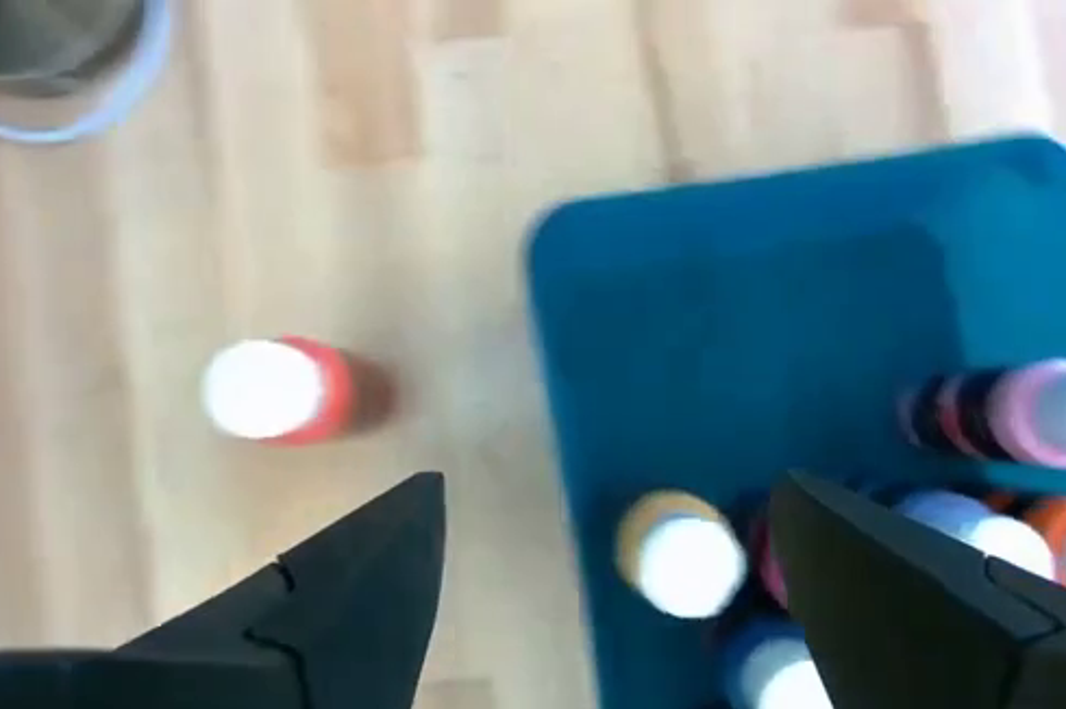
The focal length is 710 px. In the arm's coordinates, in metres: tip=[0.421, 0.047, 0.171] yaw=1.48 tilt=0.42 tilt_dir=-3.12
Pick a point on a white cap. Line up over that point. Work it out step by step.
White cap: at (264, 381)
Where the gripper would land: (606, 457)
Gap right in the image ≈ -0.095 m
Gap up in the image ≈ 0.025 m
Image right, in the arm's axes = (cos(yaw), sin(yaw)) = (cos(1.48), sin(1.48)) = (0.091, 0.996)
Image up, in the arm's axes = (-sin(yaw), cos(yaw)) = (-0.996, 0.091)
Move = gap right × image right + gap up × image up = -0.095 × (0.091, 0.996) + 0.025 × (-0.996, 0.091) = (-0.034, -0.092) m
New position = tip + move = (0.421, 0.047) + (-0.034, -0.092) = (0.387, -0.045) m
Distance to move = √((-0.034)² + (-0.092)²) = 0.098 m
Lined up already (within 0.02 m)? 0.098 ≥ 0.02, so no
